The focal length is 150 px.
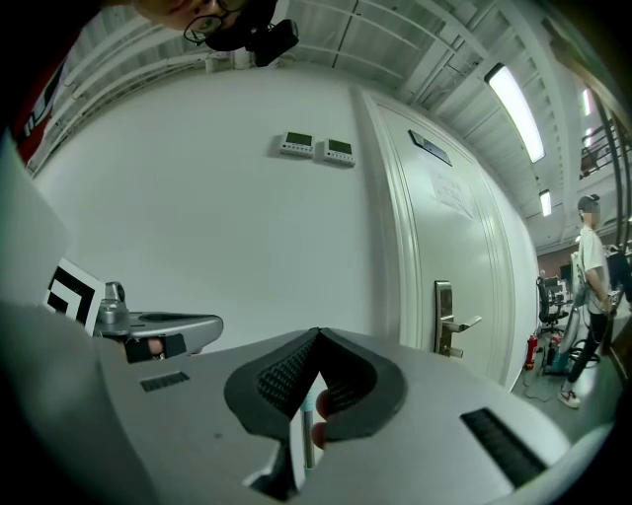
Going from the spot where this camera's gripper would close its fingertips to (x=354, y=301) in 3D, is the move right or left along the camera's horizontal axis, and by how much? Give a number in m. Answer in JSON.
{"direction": "right", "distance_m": 0.077}

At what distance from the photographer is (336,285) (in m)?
0.286

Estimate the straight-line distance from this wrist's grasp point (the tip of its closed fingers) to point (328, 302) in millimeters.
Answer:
175

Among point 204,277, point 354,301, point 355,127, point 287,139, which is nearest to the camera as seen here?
point 204,277

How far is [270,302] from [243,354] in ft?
0.645

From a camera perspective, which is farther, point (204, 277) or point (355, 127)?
point (355, 127)

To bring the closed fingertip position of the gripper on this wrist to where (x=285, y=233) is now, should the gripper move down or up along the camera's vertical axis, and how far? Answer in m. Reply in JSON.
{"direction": "up", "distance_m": 0.089}

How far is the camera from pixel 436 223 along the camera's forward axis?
42.3 cm

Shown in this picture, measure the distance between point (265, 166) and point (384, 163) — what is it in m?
0.322

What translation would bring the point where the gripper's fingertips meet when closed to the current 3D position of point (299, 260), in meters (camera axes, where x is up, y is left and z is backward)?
(0.036, 0.029, -0.173)

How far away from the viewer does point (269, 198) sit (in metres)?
0.295

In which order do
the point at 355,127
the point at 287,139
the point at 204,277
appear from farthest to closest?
the point at 355,127
the point at 287,139
the point at 204,277

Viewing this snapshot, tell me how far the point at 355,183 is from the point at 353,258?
198mm

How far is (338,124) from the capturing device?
16.46 inches

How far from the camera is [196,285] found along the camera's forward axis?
0.221 meters

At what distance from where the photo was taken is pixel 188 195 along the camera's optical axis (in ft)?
0.827

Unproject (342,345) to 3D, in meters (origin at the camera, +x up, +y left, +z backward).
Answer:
(-0.053, -0.013, -0.076)

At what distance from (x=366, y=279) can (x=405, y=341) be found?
0.558ft

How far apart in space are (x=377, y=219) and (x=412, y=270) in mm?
153

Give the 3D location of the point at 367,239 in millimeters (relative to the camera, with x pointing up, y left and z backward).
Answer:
(29, -111, -328)

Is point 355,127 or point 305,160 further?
point 355,127

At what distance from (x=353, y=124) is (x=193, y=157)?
522 mm

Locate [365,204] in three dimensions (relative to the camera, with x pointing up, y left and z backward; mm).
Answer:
(117, -116, -351)

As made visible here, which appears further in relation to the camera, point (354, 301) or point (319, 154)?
point (319, 154)

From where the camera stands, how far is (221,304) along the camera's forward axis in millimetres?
226

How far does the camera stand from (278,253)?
0.273m

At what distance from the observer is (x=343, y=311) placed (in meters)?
0.277
